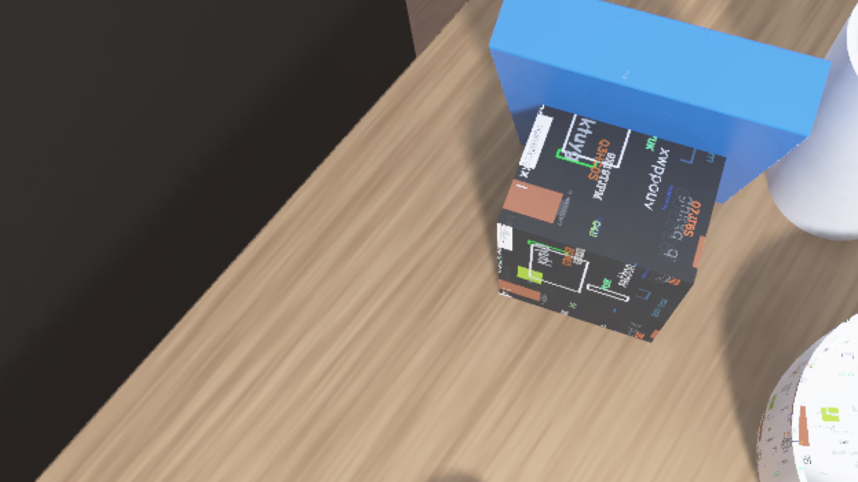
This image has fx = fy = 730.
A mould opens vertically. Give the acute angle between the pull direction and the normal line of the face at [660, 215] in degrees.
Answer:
0
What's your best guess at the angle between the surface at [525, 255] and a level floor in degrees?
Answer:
90
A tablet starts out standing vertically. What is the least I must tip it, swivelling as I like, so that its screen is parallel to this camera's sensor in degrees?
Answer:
67
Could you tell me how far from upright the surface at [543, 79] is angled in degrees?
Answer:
17
